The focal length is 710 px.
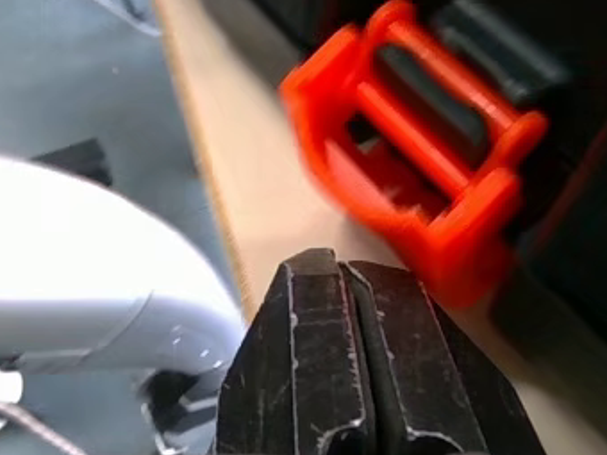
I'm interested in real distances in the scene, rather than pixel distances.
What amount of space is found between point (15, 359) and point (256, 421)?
30.0 centimetres

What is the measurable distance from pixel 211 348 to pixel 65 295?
0.149 meters

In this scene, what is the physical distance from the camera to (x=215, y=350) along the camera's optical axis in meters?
0.467

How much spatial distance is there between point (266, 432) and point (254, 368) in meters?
0.010

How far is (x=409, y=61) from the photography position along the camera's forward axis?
96 millimetres

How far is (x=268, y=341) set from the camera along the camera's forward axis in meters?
0.074

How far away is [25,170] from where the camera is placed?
331 millimetres

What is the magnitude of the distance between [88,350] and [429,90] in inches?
12.04

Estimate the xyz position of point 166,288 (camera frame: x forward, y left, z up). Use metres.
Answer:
(0.393, 0.076, -0.034)

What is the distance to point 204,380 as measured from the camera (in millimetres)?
521

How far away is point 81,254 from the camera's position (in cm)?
33.9

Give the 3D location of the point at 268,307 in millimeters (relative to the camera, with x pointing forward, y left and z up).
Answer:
(78, 4, -9)

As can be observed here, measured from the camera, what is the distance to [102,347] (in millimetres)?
366

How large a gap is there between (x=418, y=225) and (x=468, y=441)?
0.032 metres

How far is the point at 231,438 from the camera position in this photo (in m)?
0.065

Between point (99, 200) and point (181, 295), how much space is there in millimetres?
76

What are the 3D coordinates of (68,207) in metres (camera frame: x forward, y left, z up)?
(0.340, 0.113, 0.010)

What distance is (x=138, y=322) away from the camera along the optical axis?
1.239 feet
